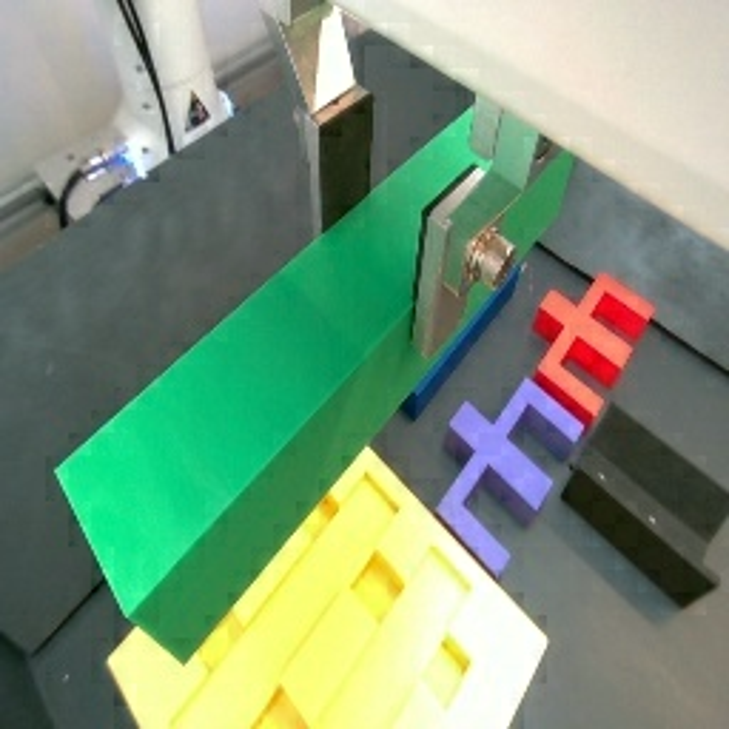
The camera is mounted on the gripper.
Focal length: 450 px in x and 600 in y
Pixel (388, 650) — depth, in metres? 0.332 m
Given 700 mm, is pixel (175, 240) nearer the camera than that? yes
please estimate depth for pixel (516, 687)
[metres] 0.312 m
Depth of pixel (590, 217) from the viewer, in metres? 0.566 m
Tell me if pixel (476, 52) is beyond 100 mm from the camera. no
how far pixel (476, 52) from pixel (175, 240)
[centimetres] 41.6 cm
